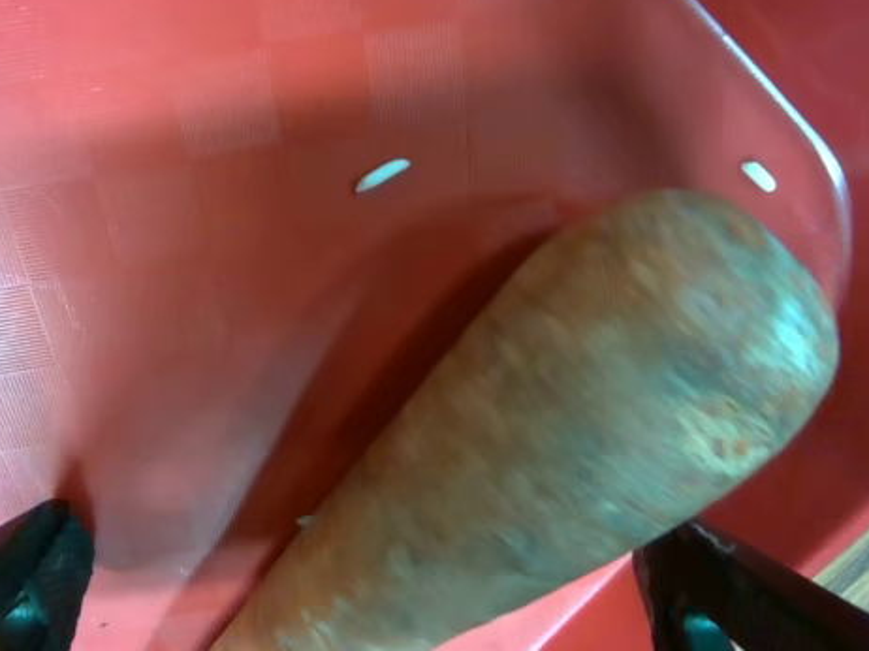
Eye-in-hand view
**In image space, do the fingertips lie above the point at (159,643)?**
Yes.

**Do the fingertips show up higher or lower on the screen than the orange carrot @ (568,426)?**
The fingertips are lower in the shot.

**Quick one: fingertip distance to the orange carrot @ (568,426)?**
It's 4 centimeters.

